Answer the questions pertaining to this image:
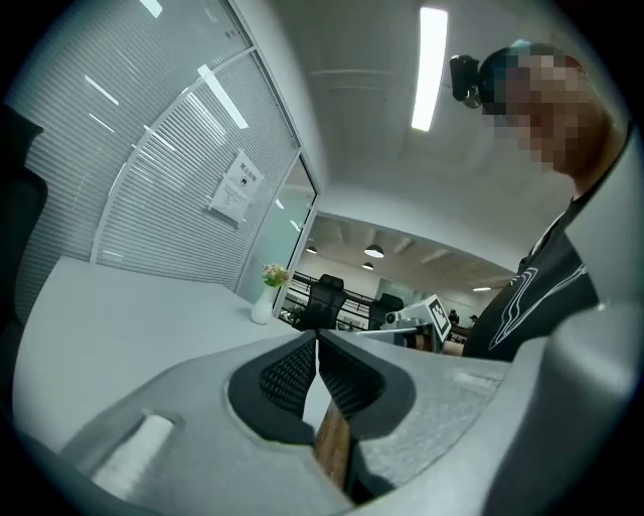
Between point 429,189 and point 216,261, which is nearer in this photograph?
point 216,261

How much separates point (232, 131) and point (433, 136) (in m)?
2.965

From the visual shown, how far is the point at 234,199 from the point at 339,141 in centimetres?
254.8

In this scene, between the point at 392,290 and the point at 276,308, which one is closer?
the point at 276,308

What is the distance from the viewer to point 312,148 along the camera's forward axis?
1808mm

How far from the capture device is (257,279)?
1.717 metres

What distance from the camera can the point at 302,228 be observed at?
8.220ft

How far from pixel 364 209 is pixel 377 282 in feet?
11.673

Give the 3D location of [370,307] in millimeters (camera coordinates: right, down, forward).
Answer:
(671, 684, 1921)

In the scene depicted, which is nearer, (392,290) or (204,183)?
(204,183)

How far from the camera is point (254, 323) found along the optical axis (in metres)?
0.709

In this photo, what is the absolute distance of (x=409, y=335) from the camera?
0.183 meters

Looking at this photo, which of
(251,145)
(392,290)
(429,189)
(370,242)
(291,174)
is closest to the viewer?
(251,145)

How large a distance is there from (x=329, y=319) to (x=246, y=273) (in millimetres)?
1244

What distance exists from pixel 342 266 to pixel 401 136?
4.365 metres

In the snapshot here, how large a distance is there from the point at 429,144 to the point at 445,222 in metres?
1.440

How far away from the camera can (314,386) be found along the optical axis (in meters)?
0.403

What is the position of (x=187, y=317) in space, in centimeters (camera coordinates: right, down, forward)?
(-52.7, 24.3, 46.6)

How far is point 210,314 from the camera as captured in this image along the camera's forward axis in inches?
22.91

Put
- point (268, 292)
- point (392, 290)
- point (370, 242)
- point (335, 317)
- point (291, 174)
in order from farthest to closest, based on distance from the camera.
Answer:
1. point (370, 242)
2. point (392, 290)
3. point (335, 317)
4. point (291, 174)
5. point (268, 292)

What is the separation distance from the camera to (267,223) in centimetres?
153.5

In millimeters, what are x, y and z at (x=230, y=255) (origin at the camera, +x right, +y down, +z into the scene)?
(-765, -11, 1192)

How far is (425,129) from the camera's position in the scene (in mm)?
1239
